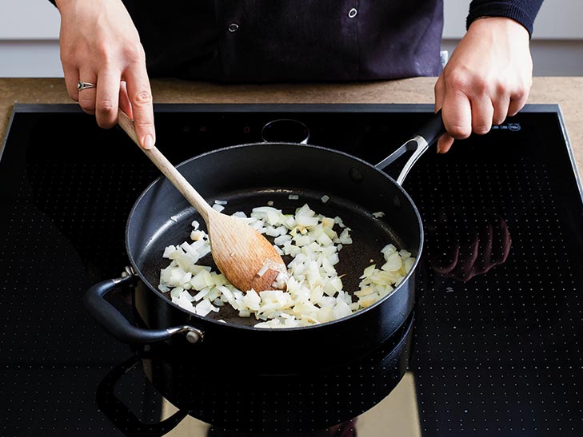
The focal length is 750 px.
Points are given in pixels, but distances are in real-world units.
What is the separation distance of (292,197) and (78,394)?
1.35ft

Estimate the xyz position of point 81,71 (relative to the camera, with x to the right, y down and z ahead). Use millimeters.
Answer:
(-273, -191, 973)

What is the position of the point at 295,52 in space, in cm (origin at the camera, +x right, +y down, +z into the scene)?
(1, -27, 120)

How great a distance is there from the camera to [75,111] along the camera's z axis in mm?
1189

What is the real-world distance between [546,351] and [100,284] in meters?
0.51

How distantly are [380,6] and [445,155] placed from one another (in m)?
0.27

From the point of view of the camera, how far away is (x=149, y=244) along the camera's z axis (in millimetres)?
1001

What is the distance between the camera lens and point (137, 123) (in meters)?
0.93

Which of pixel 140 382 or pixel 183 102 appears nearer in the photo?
pixel 140 382

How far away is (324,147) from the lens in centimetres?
110

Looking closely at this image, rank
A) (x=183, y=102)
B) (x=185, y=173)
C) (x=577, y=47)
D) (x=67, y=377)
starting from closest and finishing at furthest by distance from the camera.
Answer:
1. (x=67, y=377)
2. (x=185, y=173)
3. (x=183, y=102)
4. (x=577, y=47)

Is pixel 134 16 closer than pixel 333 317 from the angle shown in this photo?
No

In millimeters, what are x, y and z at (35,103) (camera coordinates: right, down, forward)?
(-413, -186, 1207)

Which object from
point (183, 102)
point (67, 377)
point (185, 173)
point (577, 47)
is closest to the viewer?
point (67, 377)

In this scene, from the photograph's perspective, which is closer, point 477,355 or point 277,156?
point 477,355

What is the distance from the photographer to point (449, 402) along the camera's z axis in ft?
2.67

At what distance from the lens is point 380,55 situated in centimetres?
122

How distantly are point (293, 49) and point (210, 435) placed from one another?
0.65 m

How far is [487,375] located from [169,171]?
44 centimetres

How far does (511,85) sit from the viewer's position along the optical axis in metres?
1.02

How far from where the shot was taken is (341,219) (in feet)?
3.41

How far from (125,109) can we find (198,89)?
25 cm

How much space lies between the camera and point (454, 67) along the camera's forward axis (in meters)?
1.03
